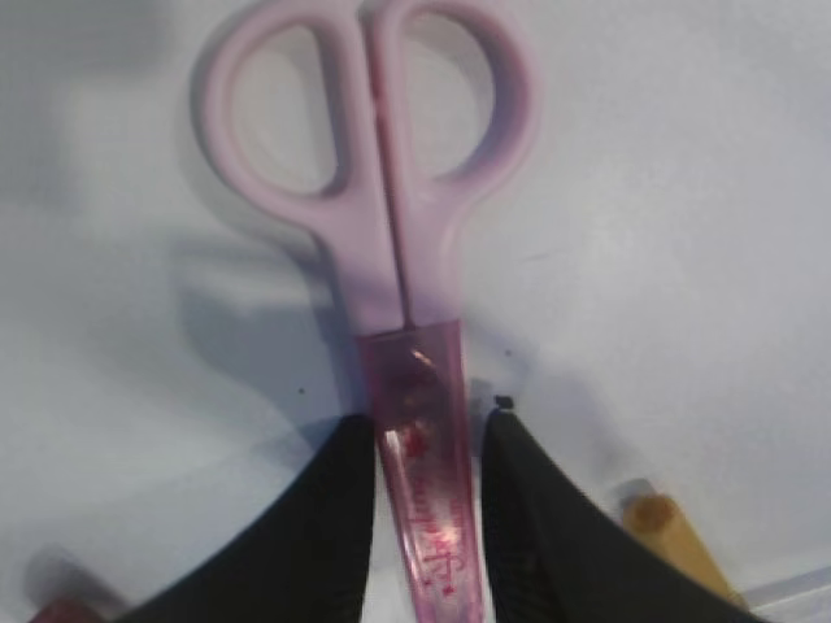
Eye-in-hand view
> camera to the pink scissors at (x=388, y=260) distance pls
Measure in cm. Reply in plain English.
Depth: 10.7 cm.
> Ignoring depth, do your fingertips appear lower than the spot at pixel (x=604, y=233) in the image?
Yes.
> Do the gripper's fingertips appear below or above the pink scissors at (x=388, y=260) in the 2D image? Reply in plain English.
The gripper's fingertips appear below the pink scissors at (x=388, y=260) in the 2D image.
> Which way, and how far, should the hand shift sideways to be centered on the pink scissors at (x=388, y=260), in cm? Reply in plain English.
Looks like 0.7 cm to the left.
